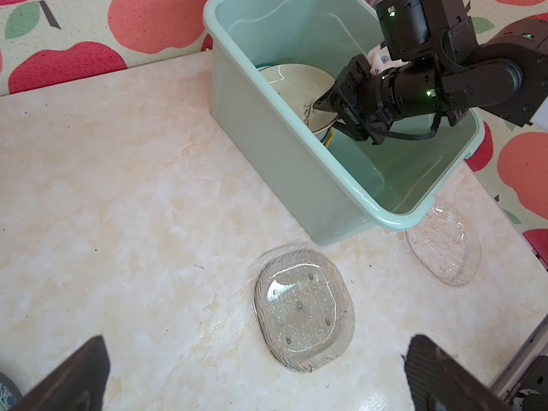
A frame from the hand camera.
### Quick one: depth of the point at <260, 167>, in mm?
I'd estimate 504 millimeters.

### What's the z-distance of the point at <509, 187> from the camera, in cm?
Maybe 69.5 centimeters.

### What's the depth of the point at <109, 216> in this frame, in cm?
The point at <109, 216> sits about 43.4 centimeters away.

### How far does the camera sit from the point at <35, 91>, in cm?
It's roughly 46.0 centimeters from the lens.

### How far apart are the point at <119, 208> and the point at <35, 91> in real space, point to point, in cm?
Around 23.6 centimeters, point to point.

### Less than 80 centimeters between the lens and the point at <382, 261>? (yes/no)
Yes.

